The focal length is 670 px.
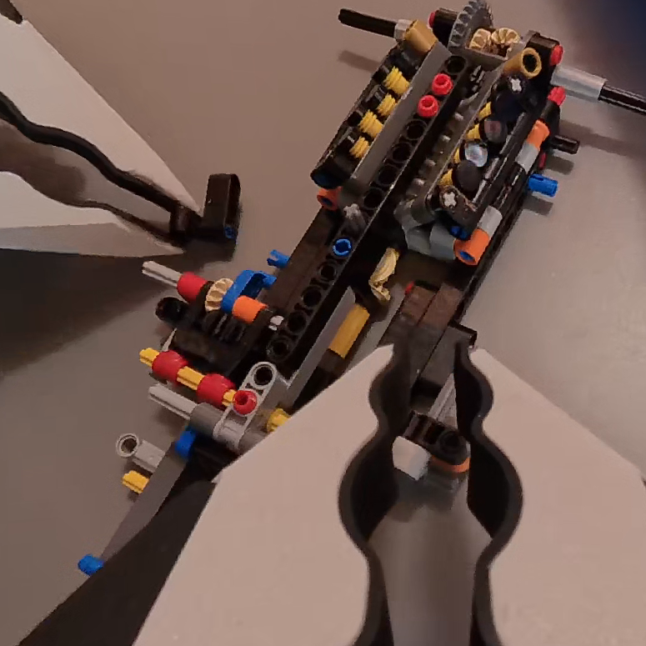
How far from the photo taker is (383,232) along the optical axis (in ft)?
0.638

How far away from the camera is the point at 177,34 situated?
0.289 metres

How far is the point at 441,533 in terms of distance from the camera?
17.6 centimetres

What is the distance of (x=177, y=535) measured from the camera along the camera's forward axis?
86 mm

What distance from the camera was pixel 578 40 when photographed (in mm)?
234

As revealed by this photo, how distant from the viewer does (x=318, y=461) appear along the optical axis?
0.097 meters

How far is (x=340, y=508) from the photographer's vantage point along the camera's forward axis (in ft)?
0.289

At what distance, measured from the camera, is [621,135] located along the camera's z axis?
21.3 cm
